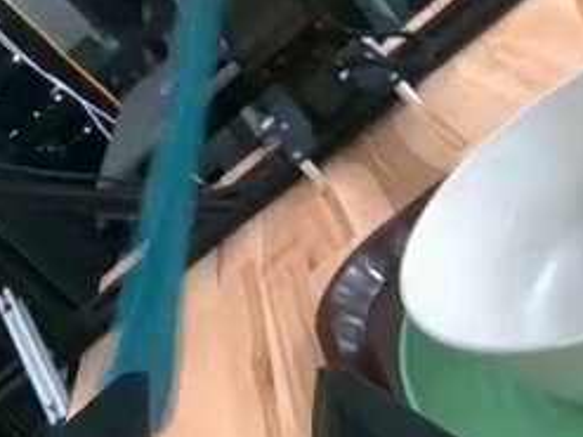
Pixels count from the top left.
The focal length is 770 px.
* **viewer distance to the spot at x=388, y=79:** 724 millimetres
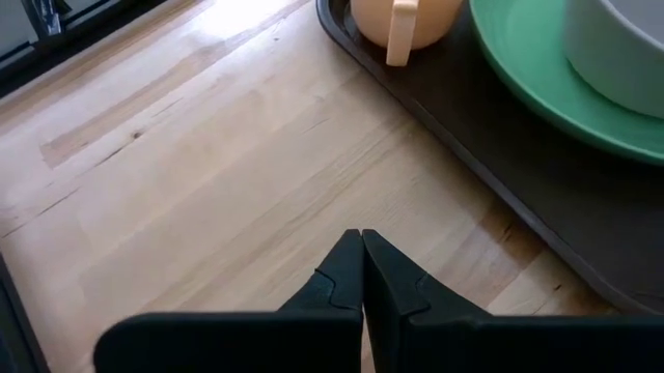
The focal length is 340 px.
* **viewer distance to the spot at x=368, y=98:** 256 millimetres
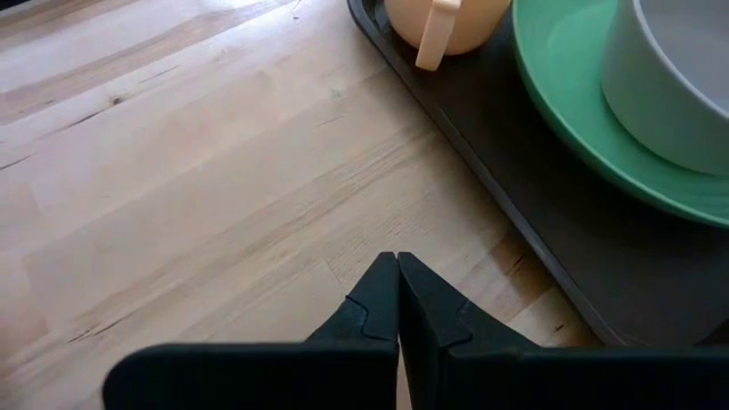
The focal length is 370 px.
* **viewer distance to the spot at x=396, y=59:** 241 millimetres
